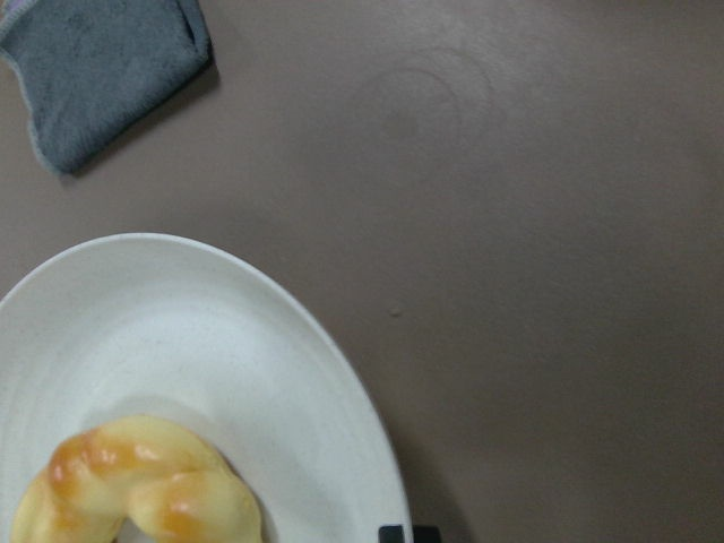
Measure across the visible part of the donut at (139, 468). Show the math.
Actual size ≈ 8.7 cm
Edge pixels: (34, 479), (240, 479)
Size in the image = 240 − 34 = 206 px
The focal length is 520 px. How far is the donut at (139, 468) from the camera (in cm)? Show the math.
Distance = focal length × actual size / size in the image = 520 × 8.7 / 206 = 22.0 cm
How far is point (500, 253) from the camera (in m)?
0.23
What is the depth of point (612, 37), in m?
0.22
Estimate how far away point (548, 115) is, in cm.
22.8
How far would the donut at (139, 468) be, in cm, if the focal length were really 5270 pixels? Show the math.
Distance = focal length × actual size / size in the image = 5270 × 8.7 / 206 = 222.6 cm
